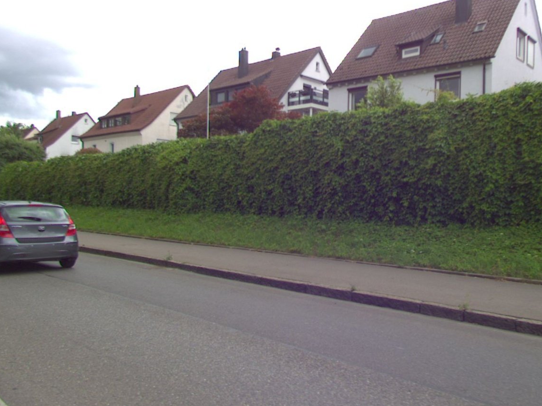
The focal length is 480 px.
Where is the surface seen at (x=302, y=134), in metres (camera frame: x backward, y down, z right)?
(-14.38, -2.01, 0.99)

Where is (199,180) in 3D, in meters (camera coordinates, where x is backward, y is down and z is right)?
(-18.66, -0.84, -2.72)

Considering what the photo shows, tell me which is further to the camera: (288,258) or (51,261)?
(288,258)

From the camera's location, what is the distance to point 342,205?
526 inches

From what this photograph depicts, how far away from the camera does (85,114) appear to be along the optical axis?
64.3 meters

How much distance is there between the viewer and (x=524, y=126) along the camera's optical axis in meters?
9.79

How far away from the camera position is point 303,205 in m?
14.5

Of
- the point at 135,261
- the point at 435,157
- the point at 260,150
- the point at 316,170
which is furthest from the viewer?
the point at 260,150

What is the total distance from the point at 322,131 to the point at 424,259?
560cm

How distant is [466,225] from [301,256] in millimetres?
3970

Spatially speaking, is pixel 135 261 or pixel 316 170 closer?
pixel 135 261

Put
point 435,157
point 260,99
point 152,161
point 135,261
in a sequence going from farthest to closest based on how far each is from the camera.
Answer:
point 260,99 > point 152,161 > point 135,261 > point 435,157

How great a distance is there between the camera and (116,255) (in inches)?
525

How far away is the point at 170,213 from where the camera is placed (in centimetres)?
1933

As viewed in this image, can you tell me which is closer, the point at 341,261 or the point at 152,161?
the point at 341,261

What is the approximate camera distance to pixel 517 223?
991 centimetres

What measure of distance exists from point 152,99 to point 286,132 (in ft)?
126

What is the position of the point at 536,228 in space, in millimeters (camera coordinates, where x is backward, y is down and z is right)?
(-9486, 536, 5573)

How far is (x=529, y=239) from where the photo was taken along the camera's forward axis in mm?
9188

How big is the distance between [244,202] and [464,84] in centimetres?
1296

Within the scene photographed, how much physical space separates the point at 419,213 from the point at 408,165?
1199mm

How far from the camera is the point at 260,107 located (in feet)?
80.5

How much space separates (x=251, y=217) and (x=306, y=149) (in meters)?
3.17
